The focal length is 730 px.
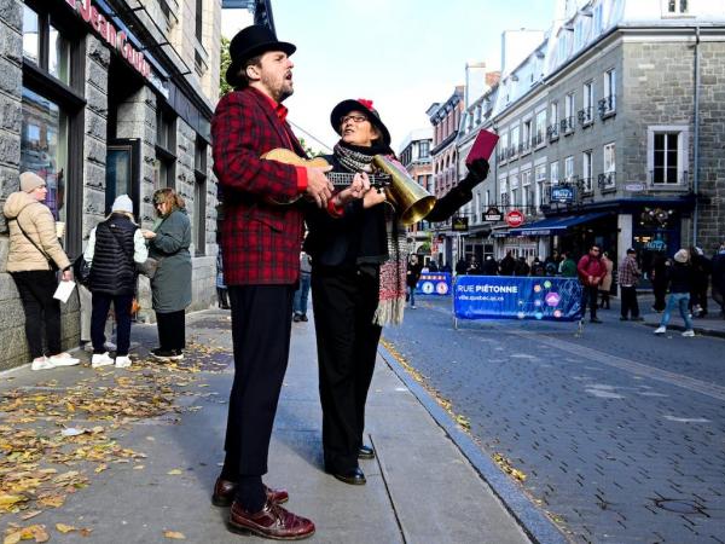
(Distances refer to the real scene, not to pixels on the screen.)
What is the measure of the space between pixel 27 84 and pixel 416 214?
19.5 ft

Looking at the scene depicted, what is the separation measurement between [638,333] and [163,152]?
10075 mm

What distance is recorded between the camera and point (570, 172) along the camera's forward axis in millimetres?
34625

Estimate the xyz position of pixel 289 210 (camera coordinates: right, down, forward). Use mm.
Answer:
(-307, -256, 3043)

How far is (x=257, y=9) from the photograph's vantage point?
3186cm

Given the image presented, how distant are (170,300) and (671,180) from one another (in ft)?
86.0

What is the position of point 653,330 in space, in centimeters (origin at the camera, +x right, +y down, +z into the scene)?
(622, 125, 1554)

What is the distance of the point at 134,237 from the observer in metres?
7.42

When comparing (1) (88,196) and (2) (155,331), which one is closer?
(1) (88,196)

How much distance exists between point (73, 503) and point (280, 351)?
1.20 metres

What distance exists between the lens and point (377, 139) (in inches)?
158

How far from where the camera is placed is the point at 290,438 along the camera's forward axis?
4.62 m

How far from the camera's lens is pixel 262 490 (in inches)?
117

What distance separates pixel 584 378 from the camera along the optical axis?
8.34 metres

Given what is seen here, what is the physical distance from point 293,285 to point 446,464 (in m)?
1.65

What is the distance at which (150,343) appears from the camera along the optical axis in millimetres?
9305

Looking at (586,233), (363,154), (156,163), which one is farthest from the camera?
(586,233)

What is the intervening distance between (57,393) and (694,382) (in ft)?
21.9

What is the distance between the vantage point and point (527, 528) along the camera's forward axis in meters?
3.15

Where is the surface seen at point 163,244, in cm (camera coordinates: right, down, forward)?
(-216, -30, 789)

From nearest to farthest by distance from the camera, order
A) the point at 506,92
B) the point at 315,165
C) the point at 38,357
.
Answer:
the point at 315,165
the point at 38,357
the point at 506,92

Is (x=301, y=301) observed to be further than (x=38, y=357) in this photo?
Yes

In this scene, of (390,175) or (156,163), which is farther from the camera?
(156,163)
